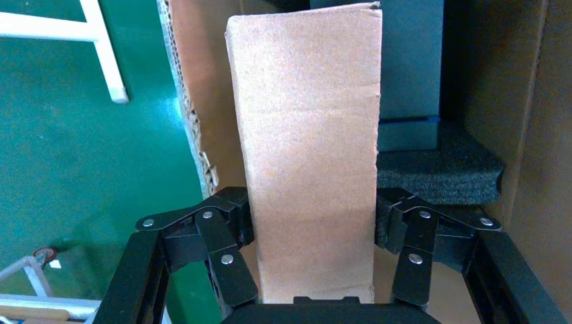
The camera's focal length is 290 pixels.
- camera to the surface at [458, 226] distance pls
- ~0.113 metres
